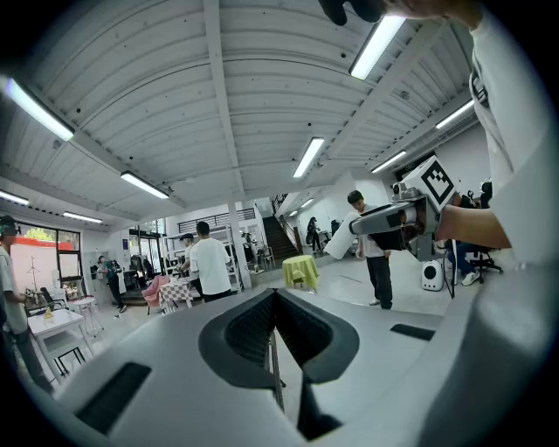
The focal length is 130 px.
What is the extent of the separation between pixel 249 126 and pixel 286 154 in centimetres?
108.7

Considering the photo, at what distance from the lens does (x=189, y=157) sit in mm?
1894

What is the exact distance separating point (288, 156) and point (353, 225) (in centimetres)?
288.5

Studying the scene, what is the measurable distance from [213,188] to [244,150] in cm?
155.6

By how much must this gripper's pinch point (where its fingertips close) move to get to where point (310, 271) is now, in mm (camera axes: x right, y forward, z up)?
(601, 2176, -834)

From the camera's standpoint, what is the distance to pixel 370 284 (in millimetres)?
1940

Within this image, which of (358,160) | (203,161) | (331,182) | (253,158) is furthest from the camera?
(331,182)

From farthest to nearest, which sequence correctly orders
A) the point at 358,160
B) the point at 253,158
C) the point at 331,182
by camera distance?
1. the point at 331,182
2. the point at 358,160
3. the point at 253,158

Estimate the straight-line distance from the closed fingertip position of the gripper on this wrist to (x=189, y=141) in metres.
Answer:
2.339

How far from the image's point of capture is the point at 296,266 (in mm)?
2319

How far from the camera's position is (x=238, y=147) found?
6.729 ft

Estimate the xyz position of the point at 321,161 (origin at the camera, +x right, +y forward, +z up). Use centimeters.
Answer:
(101.5, 274.6, 140.1)

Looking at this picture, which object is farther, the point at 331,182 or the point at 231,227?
the point at 331,182

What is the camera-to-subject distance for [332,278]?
2.819 meters

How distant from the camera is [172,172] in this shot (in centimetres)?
206.9

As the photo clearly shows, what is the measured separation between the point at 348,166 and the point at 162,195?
193.45 inches

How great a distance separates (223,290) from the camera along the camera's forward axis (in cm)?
138.8

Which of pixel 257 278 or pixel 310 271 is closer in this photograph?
pixel 310 271

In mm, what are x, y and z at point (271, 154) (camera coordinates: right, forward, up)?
(-120, 2482, 1389)

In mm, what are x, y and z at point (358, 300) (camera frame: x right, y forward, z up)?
(1216, 1619, -1158)

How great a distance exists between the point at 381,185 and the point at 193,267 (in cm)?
556.6

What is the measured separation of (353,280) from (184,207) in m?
4.772

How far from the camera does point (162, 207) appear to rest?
3257 millimetres

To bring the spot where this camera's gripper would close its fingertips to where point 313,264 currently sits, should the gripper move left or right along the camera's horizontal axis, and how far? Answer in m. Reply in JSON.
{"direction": "right", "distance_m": 0.673}

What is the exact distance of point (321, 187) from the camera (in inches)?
173.98

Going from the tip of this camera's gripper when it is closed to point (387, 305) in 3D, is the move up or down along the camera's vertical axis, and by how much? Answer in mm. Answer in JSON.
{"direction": "down", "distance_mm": 933}

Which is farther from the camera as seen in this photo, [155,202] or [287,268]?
[155,202]
